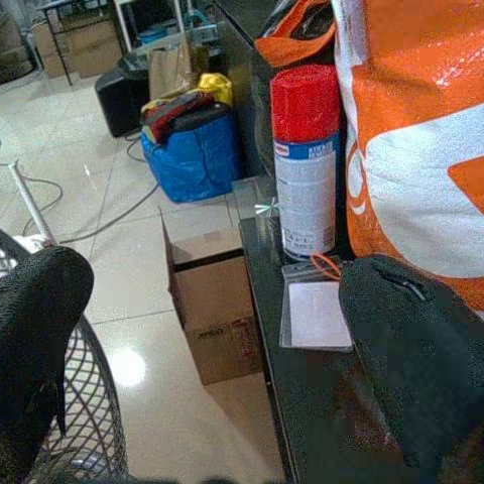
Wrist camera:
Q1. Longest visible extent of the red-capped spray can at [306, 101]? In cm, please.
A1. About 19.0 cm.

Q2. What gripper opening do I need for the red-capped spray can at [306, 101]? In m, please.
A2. Looks like 0.059 m.

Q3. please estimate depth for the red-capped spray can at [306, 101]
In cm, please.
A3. Depth: 33.5 cm.

